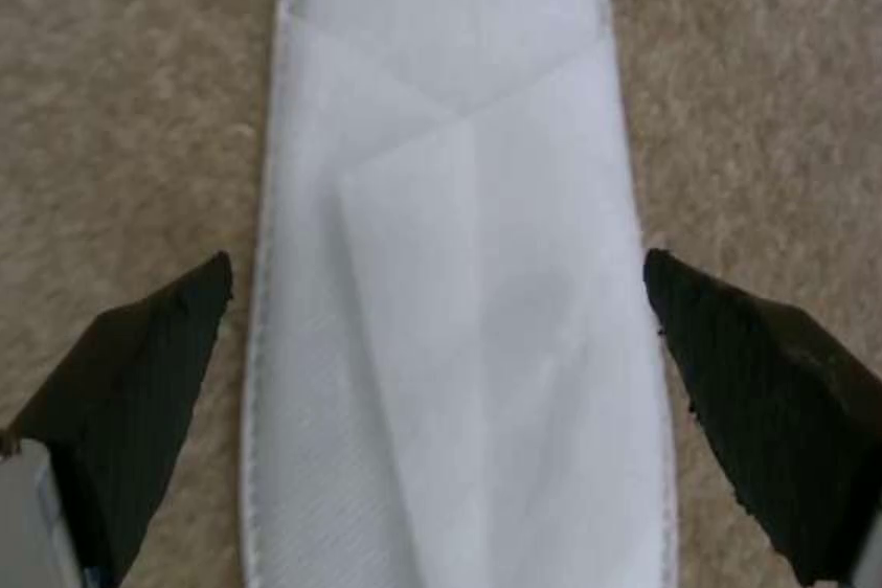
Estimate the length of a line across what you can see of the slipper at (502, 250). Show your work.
Physical span ≈ 10.7 cm
Endpoints: (257, 250), (642, 250)
Apparent span = 642 - 257 = 385 px
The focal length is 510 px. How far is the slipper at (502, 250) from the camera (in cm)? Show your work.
Depth = focal length × physical span / apparent span = 510 × 10.7 / 385 = 14.2 cm
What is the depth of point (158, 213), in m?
0.127
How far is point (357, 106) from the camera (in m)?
0.131
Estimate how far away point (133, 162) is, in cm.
12.6
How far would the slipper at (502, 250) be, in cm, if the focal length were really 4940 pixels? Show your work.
Depth = focal length × physical span / apparent span = 4940 × 10.7 / 385 = 137.3 cm
